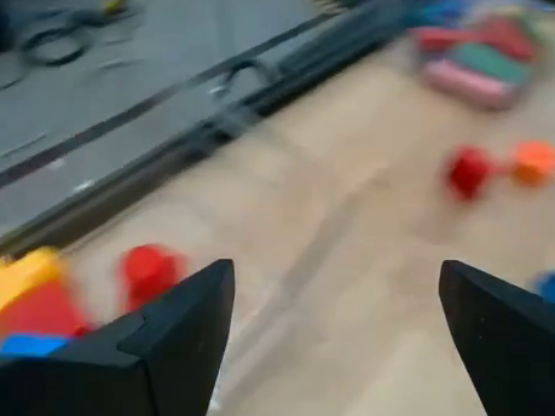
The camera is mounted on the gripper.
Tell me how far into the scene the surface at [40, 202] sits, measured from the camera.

27.9 centimeters

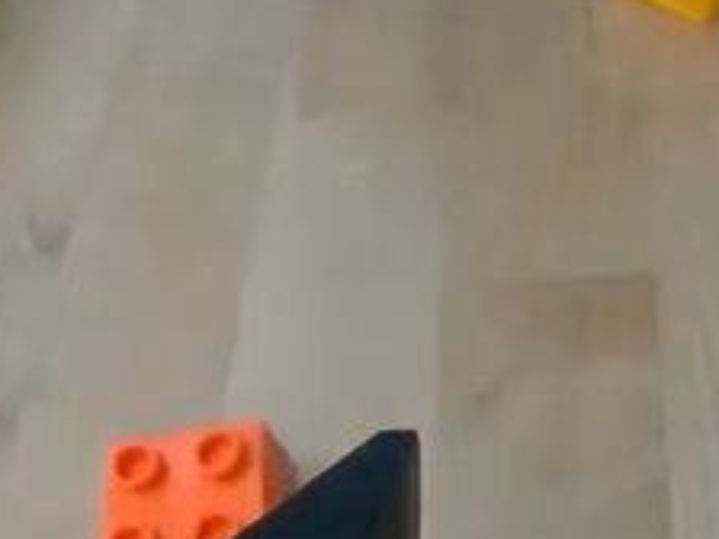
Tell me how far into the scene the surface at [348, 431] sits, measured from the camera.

22.0 centimeters

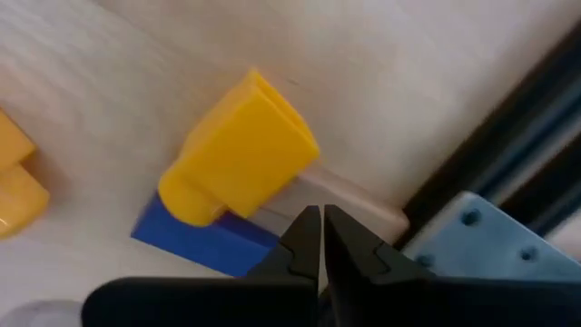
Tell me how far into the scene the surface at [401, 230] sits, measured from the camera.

15.0 centimeters

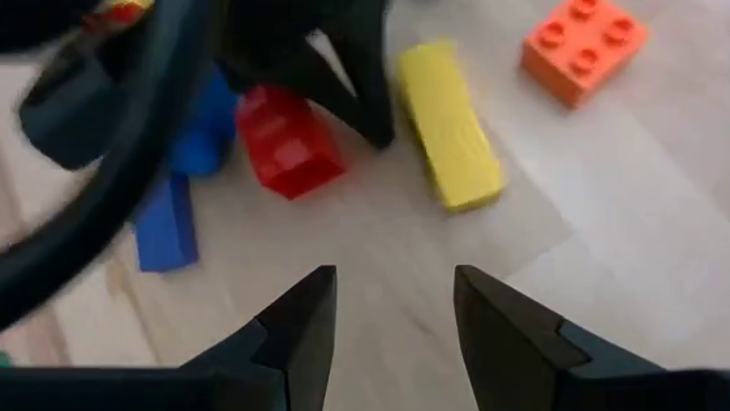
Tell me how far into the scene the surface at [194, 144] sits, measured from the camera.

19.1 centimeters

